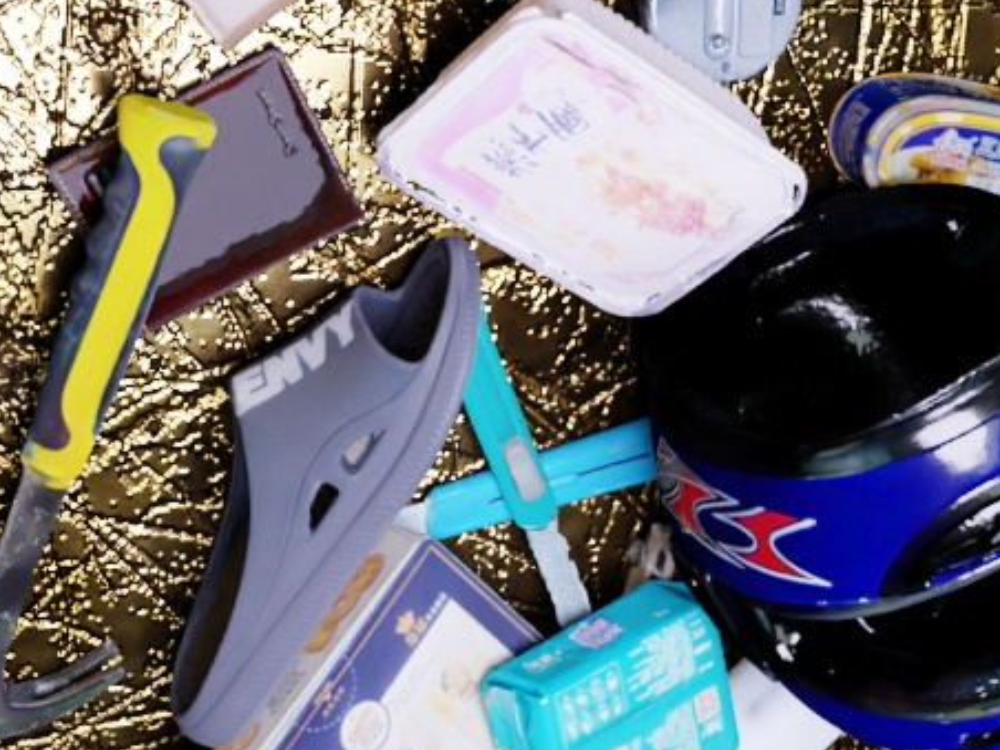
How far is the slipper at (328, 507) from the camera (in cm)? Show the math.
Opposite edges: (479, 269), (171, 706)
True span parallel to the image plane ~ 24.9 cm
Apparent span = sqrt((479 - 171)**2 + (706 - 269)**2) = 535 px
Focal length ~ 2030 px
Depth = focal length * true span / apparent span = 2030 * 24.9 / 535 = 94.5 cm
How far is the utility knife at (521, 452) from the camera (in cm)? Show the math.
Opposite edges: (477, 345), (581, 617)
True span parallel to the image plane ~ 14.7 cm
Apparent span = sqrt((581 - 477)**2 + (617 - 345)**2) = 291 px
Depth = focal length * true span / apparent span = 2030 * 14.7 / 291 = 102.5 cm
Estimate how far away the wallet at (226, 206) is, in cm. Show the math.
Opposite edges: (66, 206), (298, 84)
True span parallel to the image plane ~ 12.3 cm
Apparent span = sqrt((298 - 66)**2 + (206 - 84)**2) = 262 px
Depth = focal length * true span / apparent span = 2030 * 12.3 / 262 = 95.3 cm
